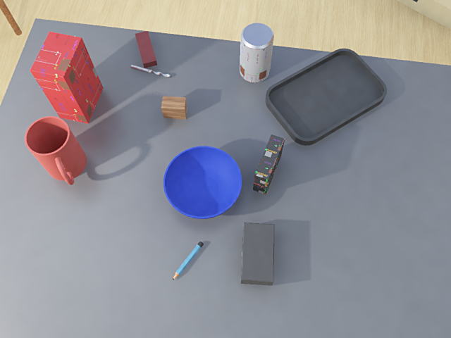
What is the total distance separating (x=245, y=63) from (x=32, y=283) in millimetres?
591

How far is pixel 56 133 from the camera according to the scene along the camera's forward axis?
3.049 feet

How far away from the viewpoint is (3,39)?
2.132m

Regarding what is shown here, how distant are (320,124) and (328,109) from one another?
41 millimetres

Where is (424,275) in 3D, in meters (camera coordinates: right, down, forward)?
(0.361, 0.193, 0.865)

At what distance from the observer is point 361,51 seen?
208.8cm

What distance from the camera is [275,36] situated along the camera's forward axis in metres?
2.126

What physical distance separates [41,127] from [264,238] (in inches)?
18.25

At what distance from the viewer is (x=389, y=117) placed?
100.2 centimetres

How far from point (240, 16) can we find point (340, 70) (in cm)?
123.5

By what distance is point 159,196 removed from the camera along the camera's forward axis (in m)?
0.933

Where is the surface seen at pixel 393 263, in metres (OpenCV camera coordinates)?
(0.308, 0.174, 0.874)

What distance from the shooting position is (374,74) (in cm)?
102.5

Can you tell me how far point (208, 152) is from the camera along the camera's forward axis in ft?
3.065

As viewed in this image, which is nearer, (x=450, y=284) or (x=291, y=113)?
(x=450, y=284)

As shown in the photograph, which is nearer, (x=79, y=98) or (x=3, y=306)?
(x=3, y=306)

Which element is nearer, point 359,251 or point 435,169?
point 359,251
